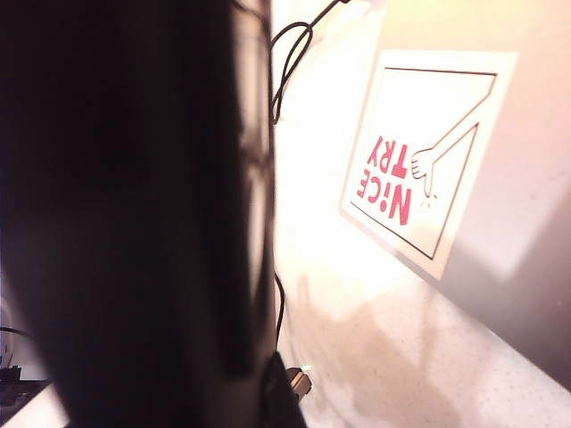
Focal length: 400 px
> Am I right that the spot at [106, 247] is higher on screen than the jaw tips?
yes
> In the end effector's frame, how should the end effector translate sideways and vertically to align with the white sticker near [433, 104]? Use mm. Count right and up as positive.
[69, 28]
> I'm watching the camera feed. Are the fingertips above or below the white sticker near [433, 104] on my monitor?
below
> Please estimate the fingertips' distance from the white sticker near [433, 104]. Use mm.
139
